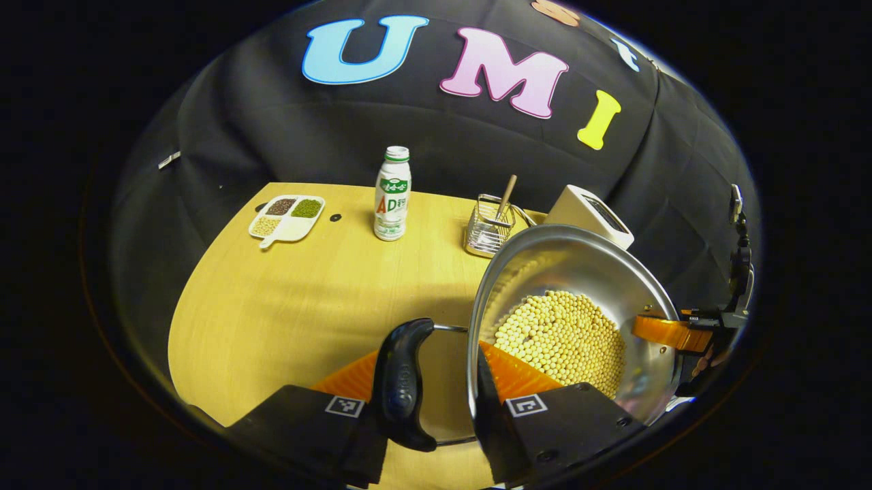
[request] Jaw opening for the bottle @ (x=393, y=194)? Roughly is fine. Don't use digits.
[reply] six centimetres
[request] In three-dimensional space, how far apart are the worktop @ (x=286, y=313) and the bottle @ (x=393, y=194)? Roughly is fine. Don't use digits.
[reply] twenty-nine centimetres
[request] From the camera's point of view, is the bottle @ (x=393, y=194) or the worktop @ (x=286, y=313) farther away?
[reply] the bottle
